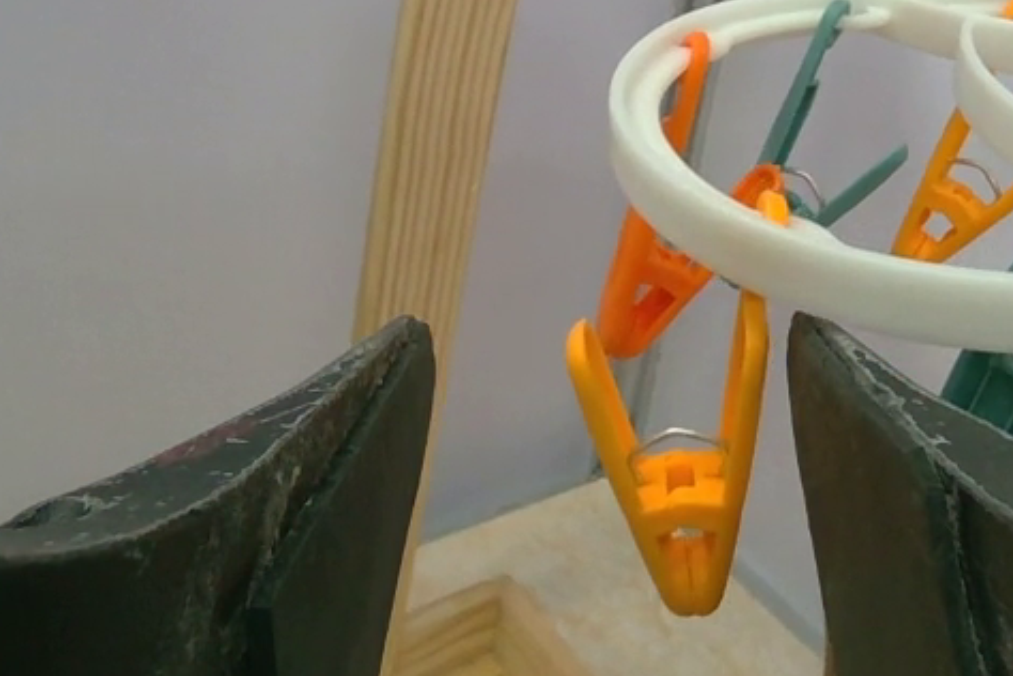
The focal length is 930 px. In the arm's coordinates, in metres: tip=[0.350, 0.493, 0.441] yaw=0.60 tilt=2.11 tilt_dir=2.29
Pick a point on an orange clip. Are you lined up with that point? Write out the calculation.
Orange clip: pixel (682, 488)
Spot straight below the gripper: (601, 376)
Offset right in the picture: about 0.017 m
Offset up in the picture: about -0.004 m
Picture right, in the arm's axes = (cos(yaw), sin(yaw)) = (cos(0.60), sin(0.60)) = (0.825, 0.565)
Picture up, in the arm's axes = (-sin(yaw), cos(yaw)) = (-0.565, 0.825)
Move = offset right * picture right + offset up * picture up = 0.017 * (0.825, 0.565) + (-0.004) * (-0.565, 0.825) = (0.016, 0.006) m
New position = tip + move = (0.350, 0.493) + (0.016, 0.006) = (0.366, 0.499) m
Distance to move = sqrt(0.016^2 + 0.006^2) = 0.017 m
Lined up (within 0.02 m)? 0.017 < 0.02, so yes
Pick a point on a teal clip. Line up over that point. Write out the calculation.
Teal clip: pixel (996, 390)
Spot straight below the gripper: (601, 376)
Offset right in the picture: about 0.056 m
Offset up in the picture: about -0.015 m
Picture right, in the arm's axes = (cos(yaw), sin(yaw)) = (cos(0.60), sin(0.60)) = (0.825, 0.565)
Picture up, in the arm's axes = (-sin(yaw), cos(yaw)) = (-0.565, 0.825)
Move = offset right * picture right + offset up * picture up = 0.056 * (0.825, 0.565) + (-0.015) * (-0.565, 0.825) = (0.055, 0.019) m
New position = tip + move = (0.350, 0.493) + (0.055, 0.019) = (0.405, 0.512) m
Distance to move = sqrt(0.055^2 + 0.019^2) = 0.058 m
Lined up before moving (within 0.02 m)? 0.058 >= 0.02, so no
